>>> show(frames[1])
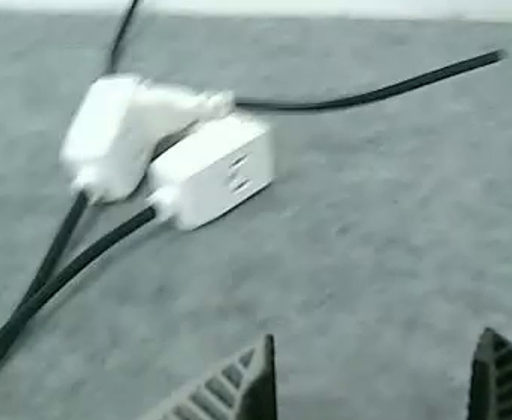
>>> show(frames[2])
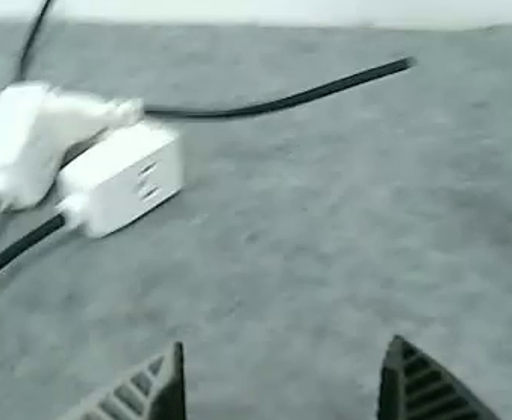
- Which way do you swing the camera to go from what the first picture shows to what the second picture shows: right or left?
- right
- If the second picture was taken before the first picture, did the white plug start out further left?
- yes
